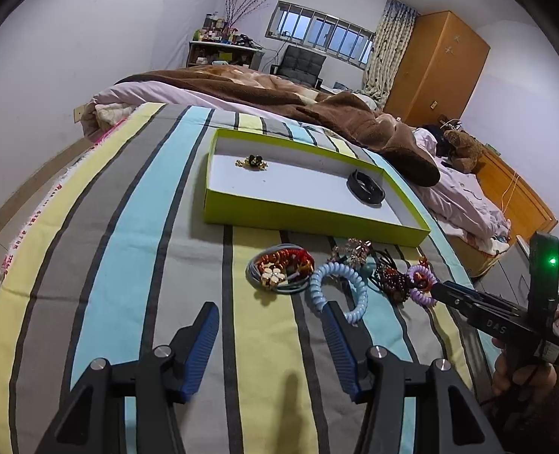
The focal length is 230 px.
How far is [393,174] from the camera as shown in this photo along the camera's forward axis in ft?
1.514

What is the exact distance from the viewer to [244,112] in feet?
1.912

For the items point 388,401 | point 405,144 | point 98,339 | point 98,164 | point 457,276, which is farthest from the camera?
point 405,144

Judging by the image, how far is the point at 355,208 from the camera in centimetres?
29.2

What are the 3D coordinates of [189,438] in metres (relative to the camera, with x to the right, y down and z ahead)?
(-0.046, 0.110, 0.076)

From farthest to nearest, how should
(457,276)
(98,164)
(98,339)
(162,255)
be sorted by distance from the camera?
(457,276), (98,164), (162,255), (98,339)

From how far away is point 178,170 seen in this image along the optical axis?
0.242 metres

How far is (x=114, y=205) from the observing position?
6.84 inches

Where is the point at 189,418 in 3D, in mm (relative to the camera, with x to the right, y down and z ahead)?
(-47, 101, 85)

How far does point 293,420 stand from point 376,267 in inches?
6.67

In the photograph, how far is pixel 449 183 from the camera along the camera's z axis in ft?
2.333

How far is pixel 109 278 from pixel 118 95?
66.1cm

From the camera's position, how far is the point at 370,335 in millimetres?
158

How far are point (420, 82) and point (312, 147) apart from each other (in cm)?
211.1

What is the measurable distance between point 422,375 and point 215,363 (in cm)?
11.1

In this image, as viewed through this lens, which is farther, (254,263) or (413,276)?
(413,276)

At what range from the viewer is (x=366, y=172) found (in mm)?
363

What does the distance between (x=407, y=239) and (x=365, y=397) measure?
0.246 metres

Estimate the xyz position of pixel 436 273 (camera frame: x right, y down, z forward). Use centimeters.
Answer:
(21.4, 5.7, 25.6)

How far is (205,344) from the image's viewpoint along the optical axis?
0.086 metres

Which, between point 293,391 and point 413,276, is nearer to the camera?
point 293,391

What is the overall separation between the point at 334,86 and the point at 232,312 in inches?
112.48
